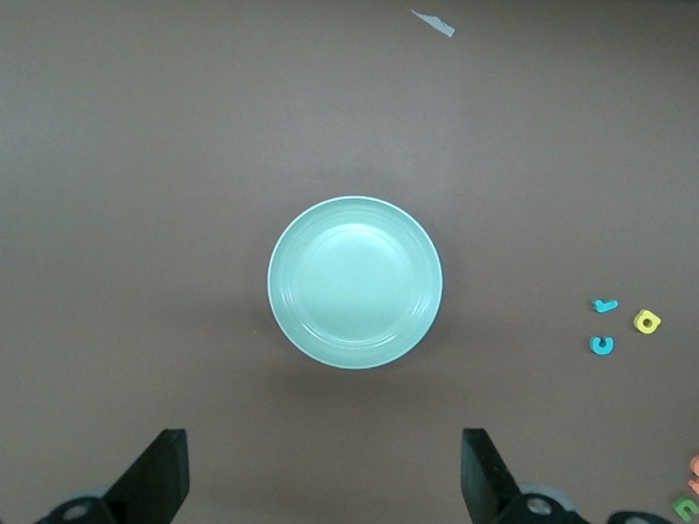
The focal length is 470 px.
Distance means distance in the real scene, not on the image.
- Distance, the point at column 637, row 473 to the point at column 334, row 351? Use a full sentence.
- From the point at column 637, row 473 to the point at column 334, row 351 it is 403 mm.
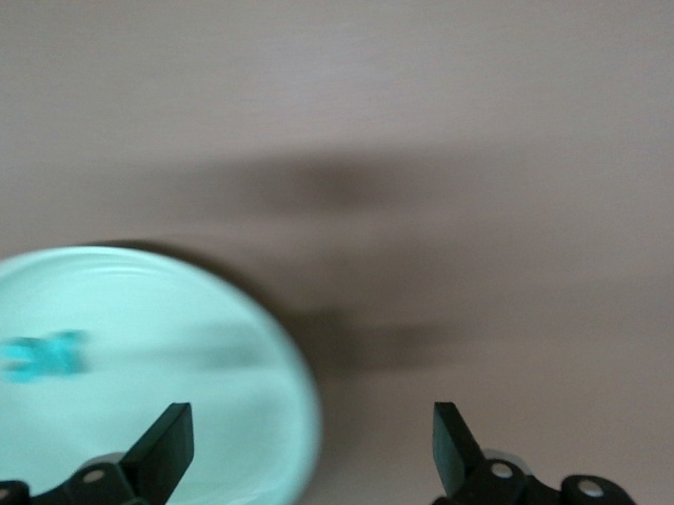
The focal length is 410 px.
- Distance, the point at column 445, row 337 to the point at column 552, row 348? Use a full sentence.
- From the point at column 445, row 337 to the point at column 552, row 348 it is 64 mm.
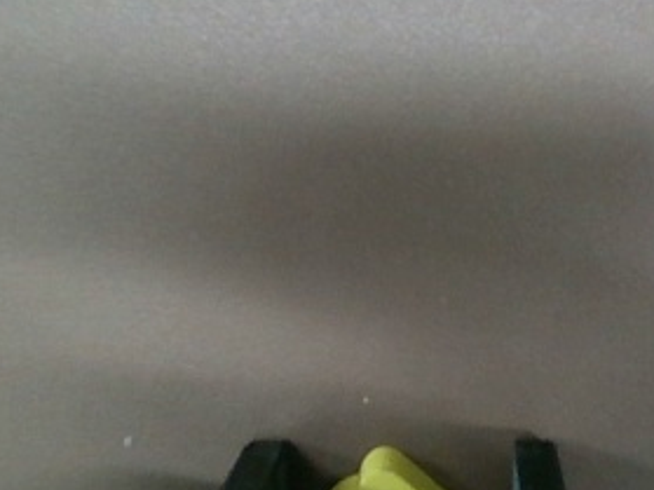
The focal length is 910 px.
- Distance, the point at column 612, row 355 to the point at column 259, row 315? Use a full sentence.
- From the point at column 612, row 355 to the point at column 259, row 315 it is 60 mm.
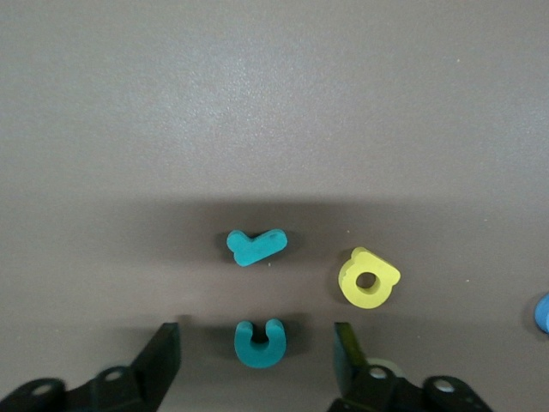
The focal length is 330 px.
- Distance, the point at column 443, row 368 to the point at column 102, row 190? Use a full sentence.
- From the point at column 443, row 368 to the point at column 102, row 190 it is 191 mm.
